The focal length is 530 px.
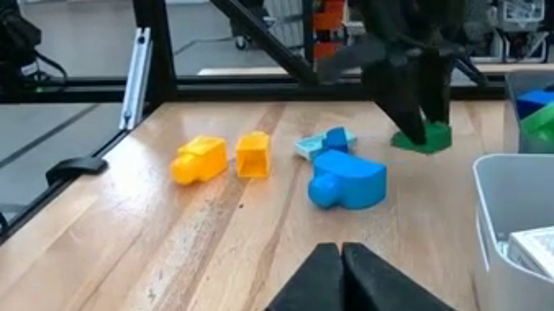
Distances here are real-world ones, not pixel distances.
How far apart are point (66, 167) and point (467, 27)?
428 millimetres

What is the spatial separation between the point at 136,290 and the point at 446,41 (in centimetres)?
33.6

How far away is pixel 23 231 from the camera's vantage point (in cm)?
46.6

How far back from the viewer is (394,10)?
1.476 ft

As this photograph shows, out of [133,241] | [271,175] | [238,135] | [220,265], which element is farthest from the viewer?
[238,135]

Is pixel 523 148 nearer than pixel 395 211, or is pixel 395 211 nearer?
pixel 523 148

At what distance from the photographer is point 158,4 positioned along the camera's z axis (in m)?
0.744

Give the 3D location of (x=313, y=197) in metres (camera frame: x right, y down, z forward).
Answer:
(0.032, 0.037, 0.465)

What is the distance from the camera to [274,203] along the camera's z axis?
484 mm

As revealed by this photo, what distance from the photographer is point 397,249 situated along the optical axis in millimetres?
405

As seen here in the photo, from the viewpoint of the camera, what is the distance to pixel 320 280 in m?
0.084

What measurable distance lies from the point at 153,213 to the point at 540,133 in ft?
1.086

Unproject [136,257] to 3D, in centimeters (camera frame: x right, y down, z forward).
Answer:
(-11.0, 8.0, 41.7)

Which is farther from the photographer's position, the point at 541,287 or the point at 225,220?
the point at 225,220

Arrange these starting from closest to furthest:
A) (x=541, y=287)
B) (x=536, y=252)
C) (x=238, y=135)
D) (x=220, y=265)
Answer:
(x=541, y=287) → (x=536, y=252) → (x=220, y=265) → (x=238, y=135)

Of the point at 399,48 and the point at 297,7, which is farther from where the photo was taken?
the point at 297,7

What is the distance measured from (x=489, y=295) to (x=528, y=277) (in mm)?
43

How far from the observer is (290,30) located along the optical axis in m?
2.994

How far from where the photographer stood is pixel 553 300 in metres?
0.242

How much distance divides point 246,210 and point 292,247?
74mm

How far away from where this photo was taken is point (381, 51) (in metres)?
0.428

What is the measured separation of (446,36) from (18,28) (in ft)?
2.088

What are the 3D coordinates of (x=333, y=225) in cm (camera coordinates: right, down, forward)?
(4.7, 5.8, 44.4)
